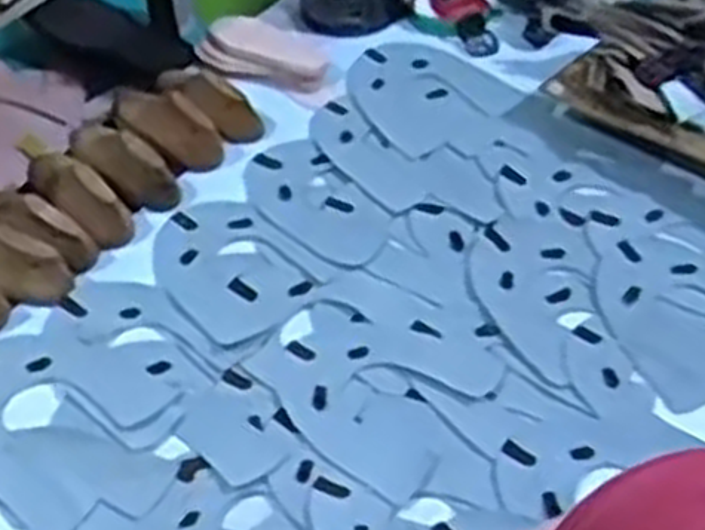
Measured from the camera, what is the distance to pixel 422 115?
1.169 meters

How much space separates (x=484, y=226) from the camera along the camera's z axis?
1.043 m

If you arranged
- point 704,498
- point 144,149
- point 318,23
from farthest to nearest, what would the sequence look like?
point 318,23, point 144,149, point 704,498

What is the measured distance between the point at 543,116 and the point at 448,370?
332mm

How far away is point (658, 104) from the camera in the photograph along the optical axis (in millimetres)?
1060

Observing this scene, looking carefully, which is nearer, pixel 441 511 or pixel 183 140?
pixel 441 511

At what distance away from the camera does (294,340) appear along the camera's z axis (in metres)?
0.970

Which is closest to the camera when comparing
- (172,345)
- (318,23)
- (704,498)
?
(704,498)

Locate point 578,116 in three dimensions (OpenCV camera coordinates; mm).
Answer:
(220, -145, 1136)

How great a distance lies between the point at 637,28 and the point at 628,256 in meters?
0.254

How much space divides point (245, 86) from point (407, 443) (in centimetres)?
43.1

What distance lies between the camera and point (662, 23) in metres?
1.139

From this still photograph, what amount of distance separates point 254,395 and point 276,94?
0.359 m

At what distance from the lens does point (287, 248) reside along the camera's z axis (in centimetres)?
104.1

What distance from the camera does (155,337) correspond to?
0.973 m

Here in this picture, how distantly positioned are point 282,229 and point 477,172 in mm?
194

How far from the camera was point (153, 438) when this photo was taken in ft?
2.968

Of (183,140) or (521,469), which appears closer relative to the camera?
(521,469)

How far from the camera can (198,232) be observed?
1.061 m

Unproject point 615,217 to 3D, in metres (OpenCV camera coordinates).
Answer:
(0.238, -0.043, 1.054)

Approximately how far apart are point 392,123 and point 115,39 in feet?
1.474

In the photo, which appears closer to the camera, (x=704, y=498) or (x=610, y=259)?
(x=704, y=498)

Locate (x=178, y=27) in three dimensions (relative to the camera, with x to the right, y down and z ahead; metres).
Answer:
(-0.222, -0.304, 1.528)
